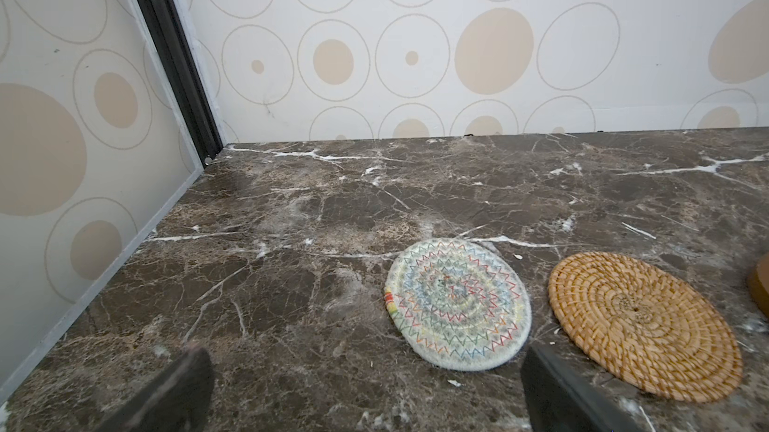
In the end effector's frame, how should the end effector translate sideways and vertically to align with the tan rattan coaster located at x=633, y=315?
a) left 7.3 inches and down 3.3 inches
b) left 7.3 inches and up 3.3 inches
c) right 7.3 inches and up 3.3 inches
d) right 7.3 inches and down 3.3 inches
d
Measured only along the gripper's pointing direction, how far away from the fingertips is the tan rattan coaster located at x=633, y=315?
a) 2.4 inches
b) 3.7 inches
b
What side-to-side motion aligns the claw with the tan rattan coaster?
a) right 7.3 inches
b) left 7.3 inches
a
